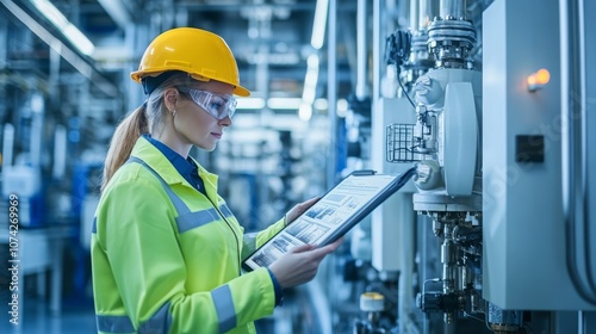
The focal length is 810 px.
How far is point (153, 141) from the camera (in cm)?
176.2
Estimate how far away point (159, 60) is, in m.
1.774
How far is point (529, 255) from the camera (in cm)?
162.7
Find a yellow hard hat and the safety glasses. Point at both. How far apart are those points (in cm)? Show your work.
Yellow hard hat: at (191, 57), depth ≈ 177.2 cm
Safety glasses: at (215, 103), depth ≈ 176.8 cm
Offset in the image plane ≈ 11.3 cm
Depth offset = 177.2 − 176.8 = 0.4 cm
Total distance = √(offset in the image plane² + depth offset²) = √(11.3² + 0.4²) = 11.3 cm
